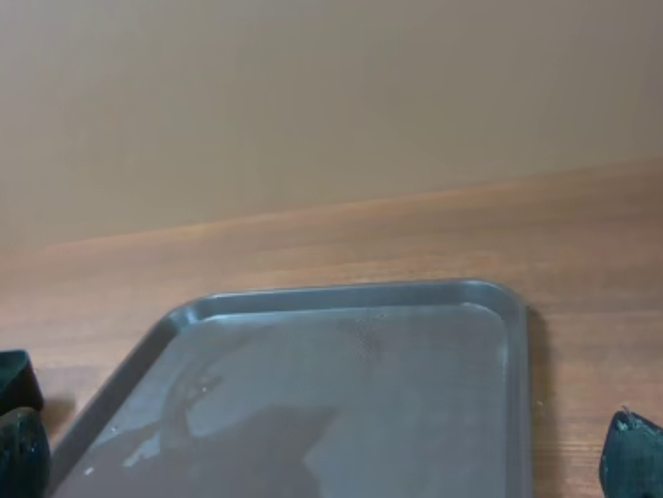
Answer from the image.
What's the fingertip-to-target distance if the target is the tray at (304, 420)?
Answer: 28.1 cm
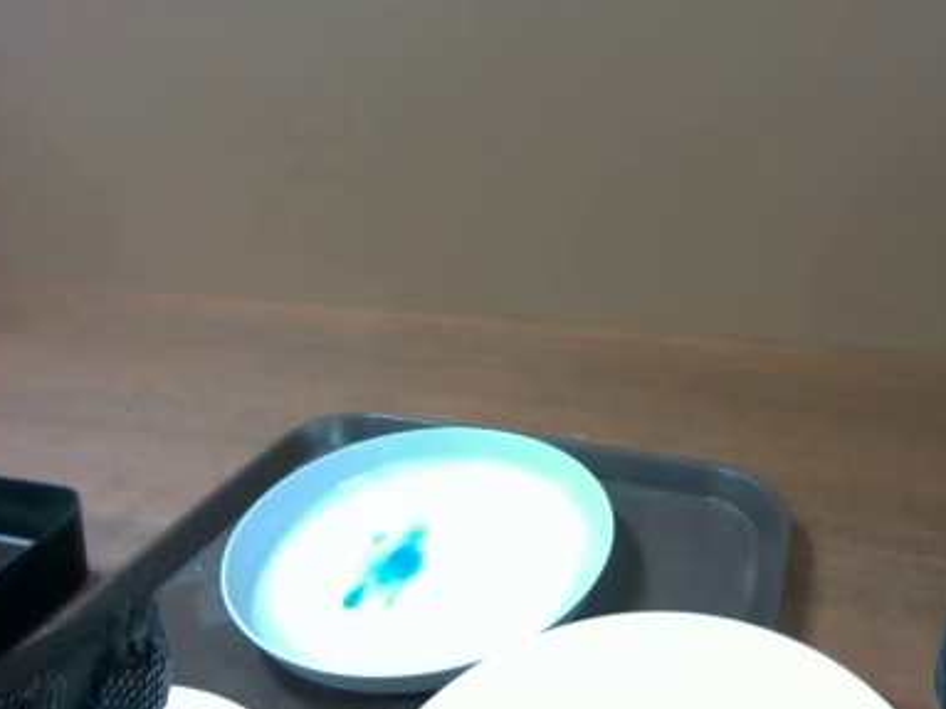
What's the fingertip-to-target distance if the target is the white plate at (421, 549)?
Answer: 31.6 cm
